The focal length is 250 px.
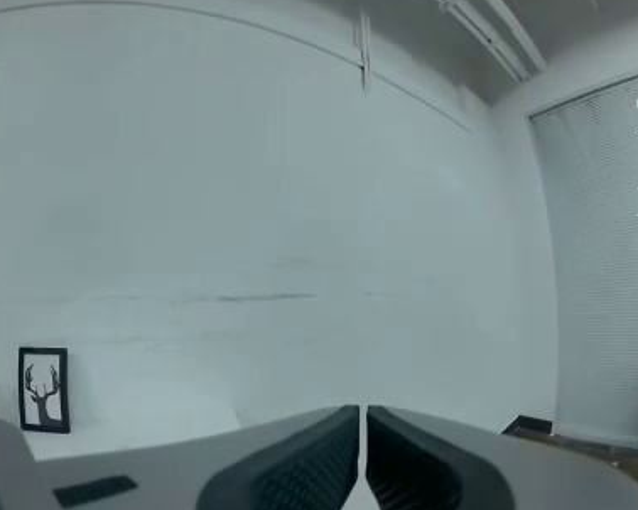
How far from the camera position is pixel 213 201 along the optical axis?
747 mm

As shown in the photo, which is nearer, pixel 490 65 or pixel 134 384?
pixel 134 384

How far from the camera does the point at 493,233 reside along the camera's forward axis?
4.638 ft

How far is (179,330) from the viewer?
64.7cm

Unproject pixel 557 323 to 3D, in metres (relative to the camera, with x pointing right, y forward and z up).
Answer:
(1.616, 1.245, -0.445)

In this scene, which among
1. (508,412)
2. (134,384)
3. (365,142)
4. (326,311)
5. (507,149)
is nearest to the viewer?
(134,384)

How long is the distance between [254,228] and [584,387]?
2143 millimetres

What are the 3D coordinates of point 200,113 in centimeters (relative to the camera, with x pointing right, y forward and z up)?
(-39.3, 76.5, 45.6)

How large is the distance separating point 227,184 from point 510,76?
2.46 meters

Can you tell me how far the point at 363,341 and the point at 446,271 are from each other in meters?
0.58

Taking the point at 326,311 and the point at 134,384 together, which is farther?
the point at 326,311

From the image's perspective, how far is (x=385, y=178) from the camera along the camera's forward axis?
3.471 ft

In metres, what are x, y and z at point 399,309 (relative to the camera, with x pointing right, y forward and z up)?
(0.320, 0.973, -0.221)

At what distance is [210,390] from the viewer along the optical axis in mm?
646

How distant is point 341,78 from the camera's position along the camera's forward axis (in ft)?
3.46

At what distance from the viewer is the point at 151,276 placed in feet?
2.11

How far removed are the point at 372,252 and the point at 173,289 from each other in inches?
26.77

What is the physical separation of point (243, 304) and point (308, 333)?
0.22 m

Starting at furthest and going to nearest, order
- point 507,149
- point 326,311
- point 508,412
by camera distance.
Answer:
point 507,149
point 508,412
point 326,311

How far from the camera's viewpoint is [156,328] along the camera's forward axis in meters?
0.62

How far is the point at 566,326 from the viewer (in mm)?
1192

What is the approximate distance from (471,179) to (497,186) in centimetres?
36.9

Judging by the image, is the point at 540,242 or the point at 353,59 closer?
the point at 353,59
